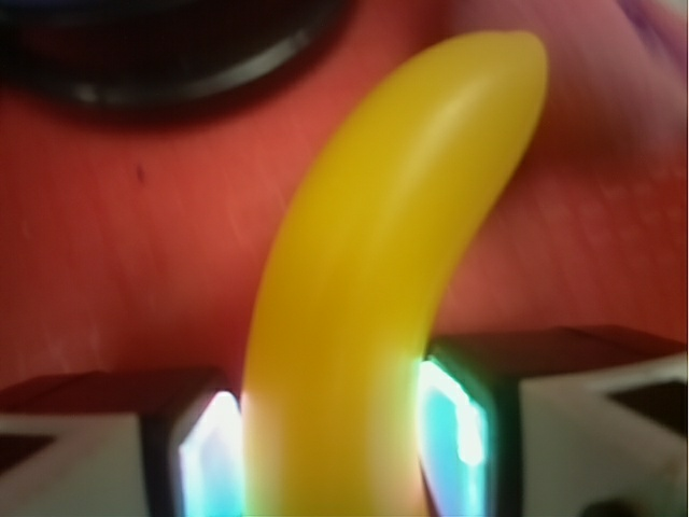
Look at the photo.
Q1. Is the camera more than 40 mm away from point (121, 355)? Answer yes or no.
A1. Yes.

Q2. Less than 100 mm between the lens and point (497, 298)? Answer yes or no.
A2. Yes.

Q3. What's the z-distance of point (209, 343) from the camera in mm?
A3. 66

Q4. Let me check the distance from point (96, 226) to point (230, 219). (in mm)
A4. 25

Q5. how far between point (497, 298) and point (121, 355)
(in mm)
A5. 74

